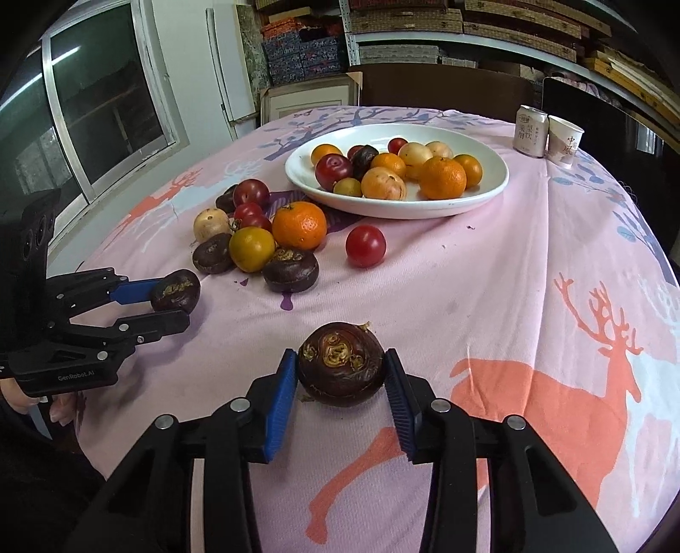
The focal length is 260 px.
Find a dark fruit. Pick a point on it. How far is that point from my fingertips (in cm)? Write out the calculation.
Where the fingertips would meet: at (344, 362), depth ≈ 12.9 cm
Dark fruit: at (341, 369), depth ≈ 10.6 cm
Ahead = object depth − fingertip depth = 10.6 − 12.9 = -2.3 cm
Right of the fingertips ≈ -0.1 cm
Down from the fingertips ≈ -0.3 cm
Straight-line distance = √(ahead² + right² + down²) = √((-2.3)² + (-0.1)² + (-0.3)²) = 2.3 cm
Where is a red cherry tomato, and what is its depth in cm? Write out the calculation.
Location: (364, 244)
Edge pixels: (365, 225), (365, 267)
Size in the image = 267 − 225 = 42 px
True size ≈ 3.1 cm
Distance from the camera = focal length × true size ÷ size in the image = 260 × 3.1 ÷ 42 = 19.2 cm
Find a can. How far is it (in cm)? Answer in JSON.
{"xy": [532, 123], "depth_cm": 28.8}
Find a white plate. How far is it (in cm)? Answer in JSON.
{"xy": [376, 135], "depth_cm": 34.4}
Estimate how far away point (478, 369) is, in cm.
12.5
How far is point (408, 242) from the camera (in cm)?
20.6
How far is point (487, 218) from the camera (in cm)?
21.5
